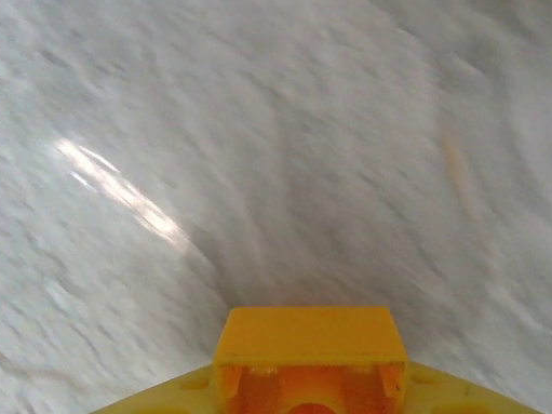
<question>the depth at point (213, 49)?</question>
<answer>Looks like 85 millimeters.</answer>
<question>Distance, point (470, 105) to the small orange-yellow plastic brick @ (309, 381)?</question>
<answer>approx 63 millimeters</answer>
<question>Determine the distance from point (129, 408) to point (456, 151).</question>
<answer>I'd say 79 millimeters.</answer>
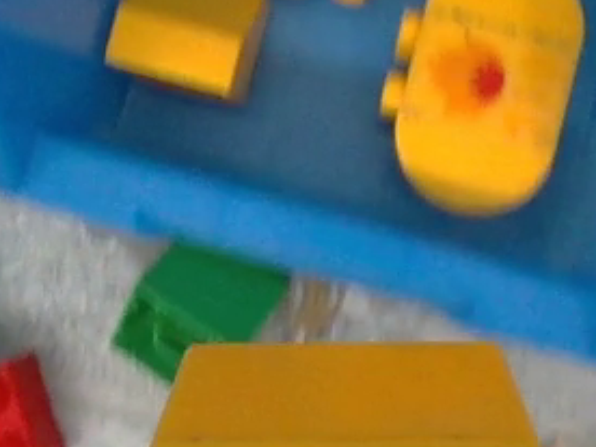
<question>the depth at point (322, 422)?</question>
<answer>Looks like 74 millimeters.</answer>
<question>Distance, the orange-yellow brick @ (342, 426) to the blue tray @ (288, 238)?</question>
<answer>approx 110 millimeters</answer>
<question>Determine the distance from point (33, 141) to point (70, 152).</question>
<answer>I'd say 8 millimeters.</answer>
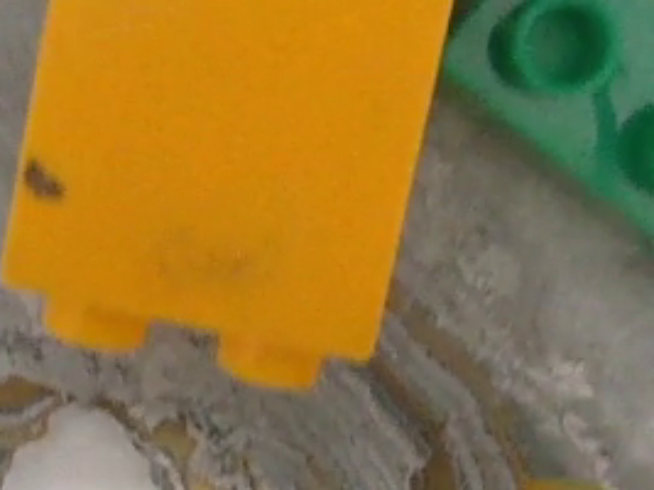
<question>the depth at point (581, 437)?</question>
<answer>Looks like 116 millimeters.</answer>
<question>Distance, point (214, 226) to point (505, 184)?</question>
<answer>approx 44 millimeters</answer>
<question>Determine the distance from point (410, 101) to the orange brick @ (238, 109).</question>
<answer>I'd say 14 millimeters.</answer>
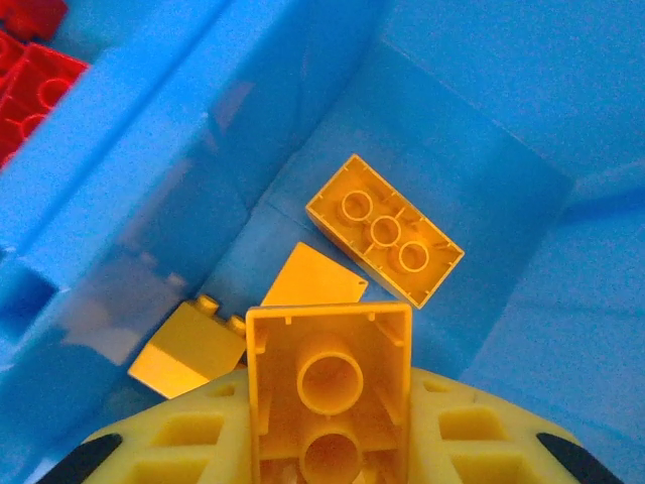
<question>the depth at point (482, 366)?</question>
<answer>Looks like 178 millimeters.</answer>
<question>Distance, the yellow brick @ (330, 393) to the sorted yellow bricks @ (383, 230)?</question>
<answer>approx 102 millimeters</answer>
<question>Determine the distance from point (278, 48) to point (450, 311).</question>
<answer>I'd say 145 millimeters.</answer>
